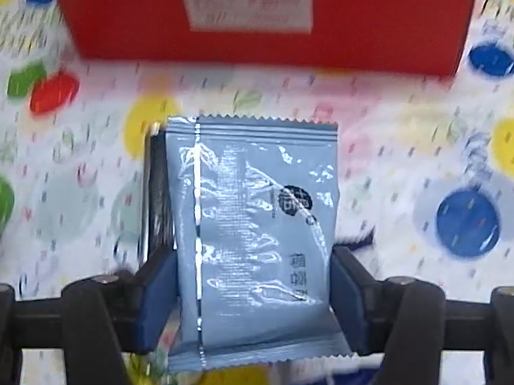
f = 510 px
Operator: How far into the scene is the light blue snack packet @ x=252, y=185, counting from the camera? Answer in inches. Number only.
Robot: 6.0
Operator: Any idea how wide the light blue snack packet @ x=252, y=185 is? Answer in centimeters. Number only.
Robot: 4.6
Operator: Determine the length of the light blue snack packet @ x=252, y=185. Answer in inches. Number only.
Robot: 2.9
